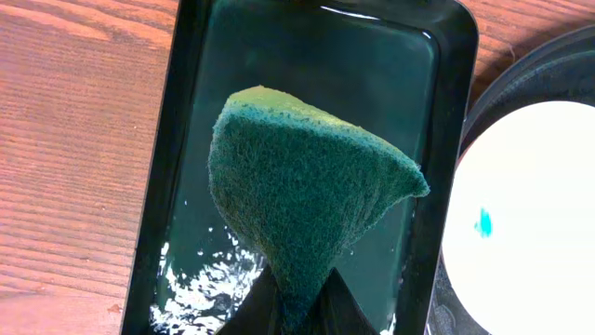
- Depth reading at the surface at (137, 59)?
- 21.3 cm
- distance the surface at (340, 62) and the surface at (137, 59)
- 14.7 cm
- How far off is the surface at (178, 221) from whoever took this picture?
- 21.3 cm
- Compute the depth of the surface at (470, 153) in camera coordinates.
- 22.6 cm
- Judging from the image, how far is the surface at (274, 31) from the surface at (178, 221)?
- 15.4 cm
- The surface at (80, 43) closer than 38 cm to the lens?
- yes
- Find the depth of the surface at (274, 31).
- 21.9 cm
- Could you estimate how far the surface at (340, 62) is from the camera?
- 22.5 cm
